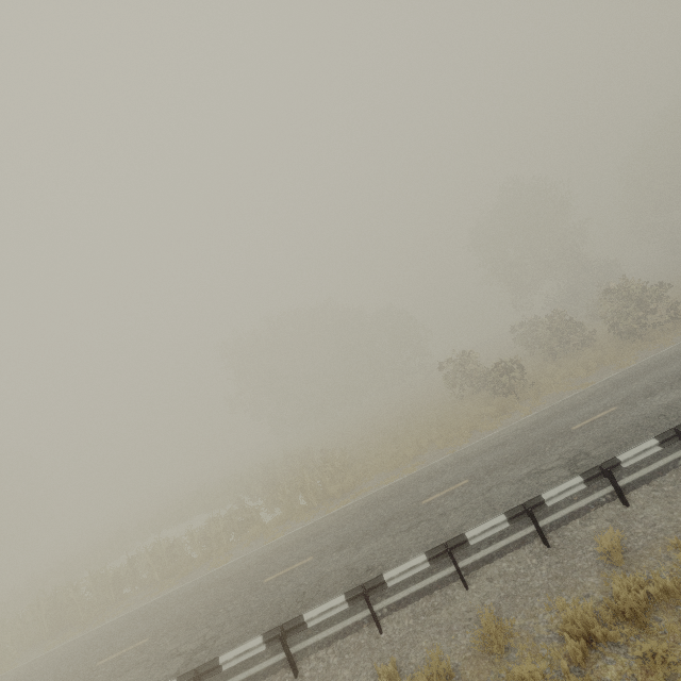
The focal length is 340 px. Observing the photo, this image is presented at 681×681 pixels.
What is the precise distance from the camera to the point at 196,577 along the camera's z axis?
15250mm

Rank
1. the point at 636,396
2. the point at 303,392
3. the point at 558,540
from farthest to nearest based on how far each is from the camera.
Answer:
the point at 303,392 → the point at 636,396 → the point at 558,540

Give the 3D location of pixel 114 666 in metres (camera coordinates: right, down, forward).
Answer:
(-6.87, 9.91, 10.35)

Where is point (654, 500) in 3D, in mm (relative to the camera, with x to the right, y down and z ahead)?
(6828, 3478, 7395)

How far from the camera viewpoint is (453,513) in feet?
33.1

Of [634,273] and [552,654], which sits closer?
[552,654]

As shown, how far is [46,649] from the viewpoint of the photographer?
14641 millimetres

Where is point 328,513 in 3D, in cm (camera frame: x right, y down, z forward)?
(-55, 770, 1517)

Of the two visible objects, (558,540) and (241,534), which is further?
(241,534)

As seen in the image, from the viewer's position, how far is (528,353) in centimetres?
3028

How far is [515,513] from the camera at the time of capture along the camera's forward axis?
7758 mm

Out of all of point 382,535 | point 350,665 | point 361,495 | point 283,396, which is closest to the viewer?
point 350,665

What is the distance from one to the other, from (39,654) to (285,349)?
34.1m

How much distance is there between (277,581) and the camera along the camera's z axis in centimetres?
1088

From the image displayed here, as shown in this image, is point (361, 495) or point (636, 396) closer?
point (636, 396)

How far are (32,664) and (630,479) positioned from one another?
72.6 ft
